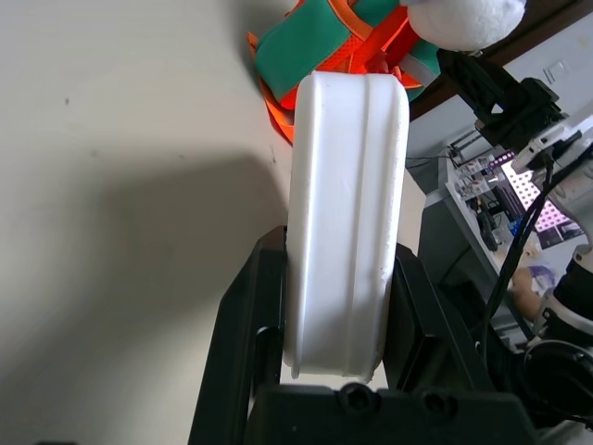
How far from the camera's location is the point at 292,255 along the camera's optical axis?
0.352ft

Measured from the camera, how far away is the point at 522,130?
339 mm

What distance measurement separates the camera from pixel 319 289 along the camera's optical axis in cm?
10.6

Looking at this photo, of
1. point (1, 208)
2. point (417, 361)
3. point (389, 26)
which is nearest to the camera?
point (417, 361)

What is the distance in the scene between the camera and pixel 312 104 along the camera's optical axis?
0.10 meters

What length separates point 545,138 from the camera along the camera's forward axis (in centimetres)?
32.8

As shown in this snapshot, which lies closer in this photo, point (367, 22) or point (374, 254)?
point (374, 254)

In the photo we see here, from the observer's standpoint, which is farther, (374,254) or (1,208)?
(1,208)

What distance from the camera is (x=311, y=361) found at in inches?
4.35

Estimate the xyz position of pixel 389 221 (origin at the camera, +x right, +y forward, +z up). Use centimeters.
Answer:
(2.6, 10.3, 0.1)

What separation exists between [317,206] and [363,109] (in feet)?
0.10

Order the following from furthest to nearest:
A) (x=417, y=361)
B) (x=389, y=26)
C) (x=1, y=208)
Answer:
1. (x=389, y=26)
2. (x=1, y=208)
3. (x=417, y=361)

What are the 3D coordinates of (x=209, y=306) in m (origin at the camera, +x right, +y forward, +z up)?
(-0.048, 0.203, -0.045)

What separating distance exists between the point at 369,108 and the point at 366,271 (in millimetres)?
45

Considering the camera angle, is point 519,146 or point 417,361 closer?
point 417,361

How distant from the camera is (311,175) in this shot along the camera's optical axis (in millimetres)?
101

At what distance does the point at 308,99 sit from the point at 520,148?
326mm

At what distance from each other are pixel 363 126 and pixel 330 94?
13 mm

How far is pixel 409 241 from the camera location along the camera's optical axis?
52.6 cm

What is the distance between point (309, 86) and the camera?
3.91 inches

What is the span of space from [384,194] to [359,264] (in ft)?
0.07

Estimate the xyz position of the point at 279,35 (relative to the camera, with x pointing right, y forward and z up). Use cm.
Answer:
(-1.6, 33.6, 17.4)

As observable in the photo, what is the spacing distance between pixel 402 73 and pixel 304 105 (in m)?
0.32
